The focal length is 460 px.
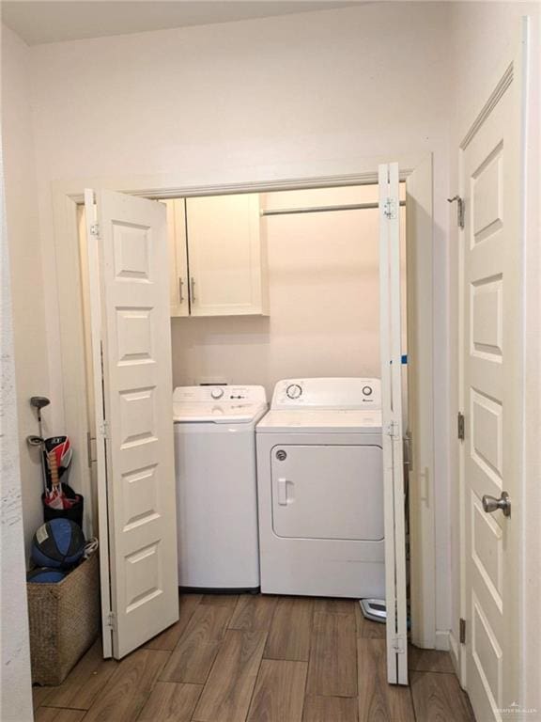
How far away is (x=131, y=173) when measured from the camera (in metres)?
2.17

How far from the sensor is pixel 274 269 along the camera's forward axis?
3.16 m

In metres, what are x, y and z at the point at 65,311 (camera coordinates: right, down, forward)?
(-1.01, -0.24, 2.28)

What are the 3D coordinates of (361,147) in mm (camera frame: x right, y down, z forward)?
(391, -922, 1997)

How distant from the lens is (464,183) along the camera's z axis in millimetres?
1656

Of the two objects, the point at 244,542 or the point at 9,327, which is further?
the point at 244,542

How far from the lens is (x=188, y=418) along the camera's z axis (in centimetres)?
247

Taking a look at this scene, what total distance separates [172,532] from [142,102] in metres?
2.03

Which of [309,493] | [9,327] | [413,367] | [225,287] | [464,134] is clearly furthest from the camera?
[225,287]

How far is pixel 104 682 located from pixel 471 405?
70.3 inches

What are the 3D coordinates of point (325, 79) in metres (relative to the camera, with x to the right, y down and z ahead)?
(0.24, -1.22, 2.01)

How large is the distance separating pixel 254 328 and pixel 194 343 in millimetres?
432

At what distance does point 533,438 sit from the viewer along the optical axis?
1.03 m

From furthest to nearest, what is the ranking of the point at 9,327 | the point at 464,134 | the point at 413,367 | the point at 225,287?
the point at 225,287
the point at 413,367
the point at 464,134
the point at 9,327

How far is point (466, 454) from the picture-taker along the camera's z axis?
1.67 m

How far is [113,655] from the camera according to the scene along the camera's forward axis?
78.1 inches

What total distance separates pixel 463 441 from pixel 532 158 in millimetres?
1032

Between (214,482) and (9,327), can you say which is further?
(214,482)

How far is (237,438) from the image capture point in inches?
96.0

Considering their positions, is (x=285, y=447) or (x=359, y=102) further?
(x=285, y=447)

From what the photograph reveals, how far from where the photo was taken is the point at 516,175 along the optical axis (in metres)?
1.08

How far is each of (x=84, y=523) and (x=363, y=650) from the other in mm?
1436

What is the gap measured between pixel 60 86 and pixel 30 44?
23 centimetres
